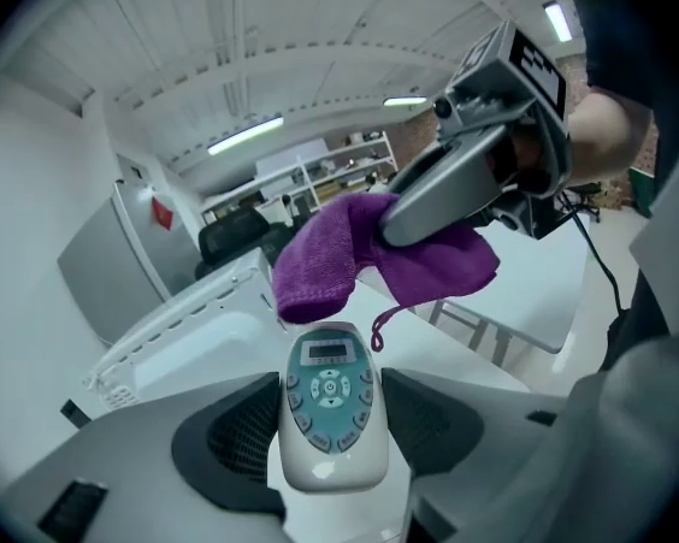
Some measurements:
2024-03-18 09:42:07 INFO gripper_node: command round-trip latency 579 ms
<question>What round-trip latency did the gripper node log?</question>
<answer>579 ms</answer>
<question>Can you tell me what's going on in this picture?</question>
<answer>A gripper holds a white and teal remote-like device with buttons while another gripper holds a purple cloth above it, in a bright indoor workspace.</answer>
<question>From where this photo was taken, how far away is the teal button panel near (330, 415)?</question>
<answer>Approx. 68 millimetres</answer>
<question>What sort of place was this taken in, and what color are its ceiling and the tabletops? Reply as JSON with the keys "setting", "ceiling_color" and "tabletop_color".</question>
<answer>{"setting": "indoor workspace", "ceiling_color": "white", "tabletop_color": "white"}</answer>
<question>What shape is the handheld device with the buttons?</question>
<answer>A rounded, elongated oval</answer>
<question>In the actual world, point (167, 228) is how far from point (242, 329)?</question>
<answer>Approx. 903 millimetres</answer>
